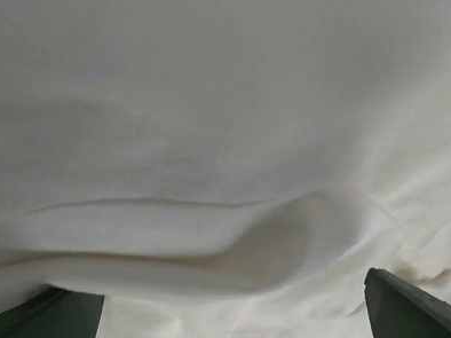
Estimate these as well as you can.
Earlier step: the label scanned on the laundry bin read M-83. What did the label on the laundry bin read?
M-83
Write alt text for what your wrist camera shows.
Rumpled white fabric fills the view, with dark gripper fingertips at the bottom corners.
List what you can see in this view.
White fabric, two dark gripper fingers
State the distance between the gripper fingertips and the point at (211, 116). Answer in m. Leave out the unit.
0.060
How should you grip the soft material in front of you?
Pinch a raised fold gently
